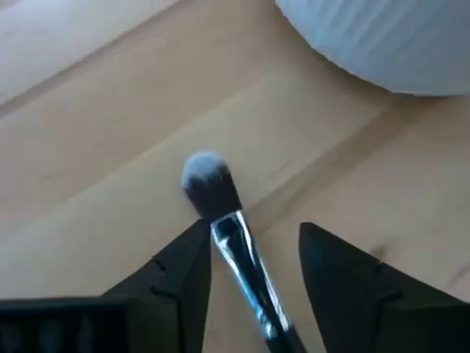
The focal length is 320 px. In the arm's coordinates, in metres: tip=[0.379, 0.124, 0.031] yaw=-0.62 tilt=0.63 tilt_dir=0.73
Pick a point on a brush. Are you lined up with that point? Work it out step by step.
Brush: at (230, 244)
Spot straight below the gripper: (253, 237)
Offset right in the picture ~ -0.008 m
Offset up in the picture ~ -0.002 m
Picture right, in the arm's axes = (cos(yaw), sin(yaw)) = (cos(-0.62), sin(-0.62)) = (0.814, -0.581)
Picture up, in the arm's axes = (-sin(yaw), cos(yaw)) = (0.581, 0.814)
Move = offset right * picture right + offset up * picture up = -0.008 * (0.814, -0.581) + (-0.002) * (0.581, 0.814) = (-0.008, 0.003) m
Target = tip + move = (0.379, 0.124) + (-0.008, 0.003) = (0.371, 0.127) m
Distance to move = sqrt((-0.008)**2 + 0.003**2) = 0.009 m
Lined up (within 0.02 m)? 0.009 < 0.02, so yes
